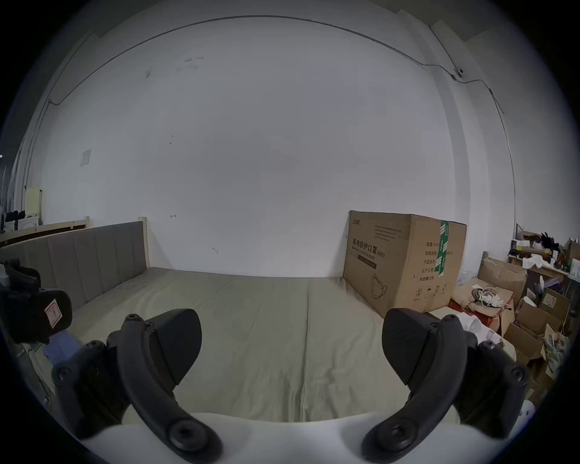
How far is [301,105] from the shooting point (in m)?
1.020

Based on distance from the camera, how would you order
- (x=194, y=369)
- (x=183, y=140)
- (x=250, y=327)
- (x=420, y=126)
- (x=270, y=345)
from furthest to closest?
(x=420, y=126) → (x=183, y=140) → (x=250, y=327) → (x=270, y=345) → (x=194, y=369)

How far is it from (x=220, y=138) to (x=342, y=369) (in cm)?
136.6

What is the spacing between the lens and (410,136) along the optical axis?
110.0 cm

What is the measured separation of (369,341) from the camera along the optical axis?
51.4 centimetres

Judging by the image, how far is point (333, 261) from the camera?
1.204 metres

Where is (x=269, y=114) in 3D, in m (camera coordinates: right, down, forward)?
(-0.146, -0.821, 1.009)

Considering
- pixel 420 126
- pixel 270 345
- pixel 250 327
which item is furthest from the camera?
pixel 420 126

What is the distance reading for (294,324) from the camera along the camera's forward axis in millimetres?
635

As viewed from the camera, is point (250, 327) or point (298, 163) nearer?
point (250, 327)

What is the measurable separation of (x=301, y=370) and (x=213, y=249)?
3.059 feet

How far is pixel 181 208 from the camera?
40.57 inches

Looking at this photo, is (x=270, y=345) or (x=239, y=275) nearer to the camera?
(x=270, y=345)

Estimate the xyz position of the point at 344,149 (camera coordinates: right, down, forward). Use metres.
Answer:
(0.388, -0.588, 1.093)

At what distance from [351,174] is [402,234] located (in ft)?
2.100

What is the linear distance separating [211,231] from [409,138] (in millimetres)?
1749

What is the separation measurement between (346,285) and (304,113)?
4.025 feet

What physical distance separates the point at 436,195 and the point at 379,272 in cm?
113.3

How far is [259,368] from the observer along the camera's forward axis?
39.6cm

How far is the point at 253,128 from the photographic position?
1.014 meters

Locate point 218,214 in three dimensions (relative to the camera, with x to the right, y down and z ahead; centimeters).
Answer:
(-46.9, -11.7, 106.9)

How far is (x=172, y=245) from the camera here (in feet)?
3.453

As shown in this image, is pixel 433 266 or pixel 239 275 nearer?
pixel 433 266
